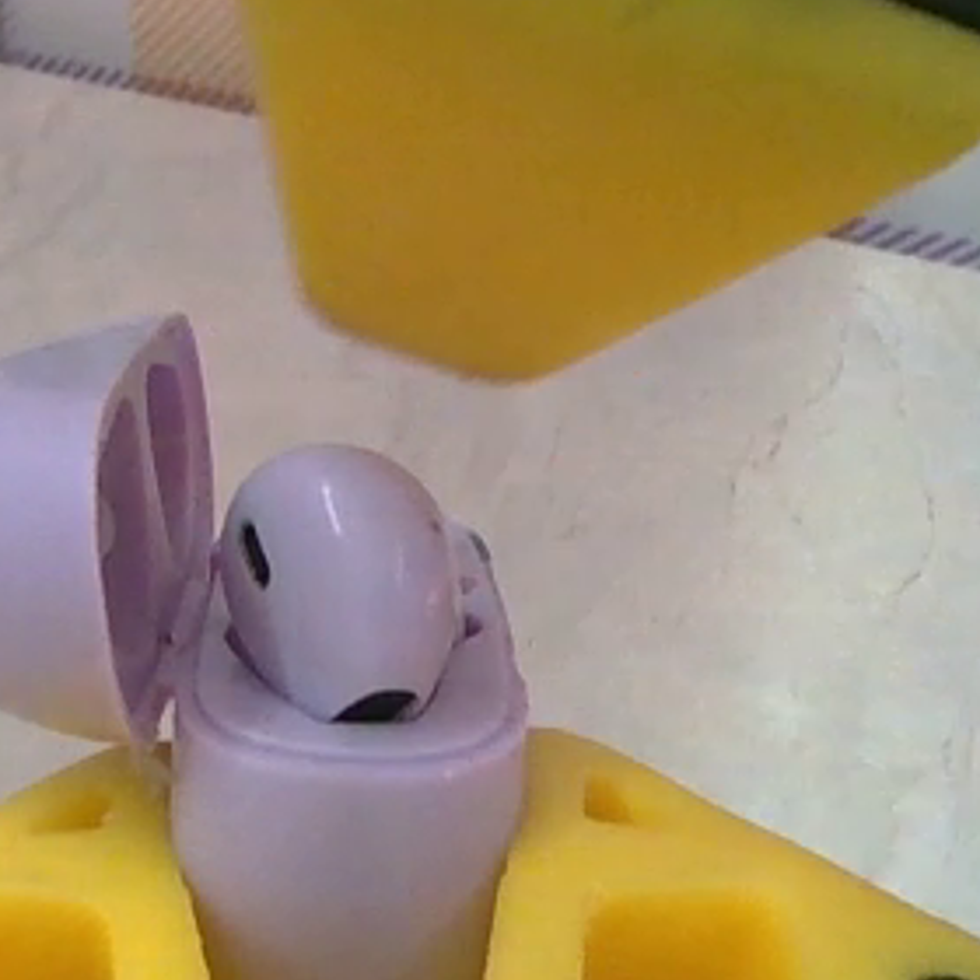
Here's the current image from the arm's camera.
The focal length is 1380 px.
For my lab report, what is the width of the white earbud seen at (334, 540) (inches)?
0.5 inches
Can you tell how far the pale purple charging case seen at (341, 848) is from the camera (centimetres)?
6.8 centimetres
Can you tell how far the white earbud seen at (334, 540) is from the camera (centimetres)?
7.4 centimetres
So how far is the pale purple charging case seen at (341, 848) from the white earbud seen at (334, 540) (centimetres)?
1.6 centimetres
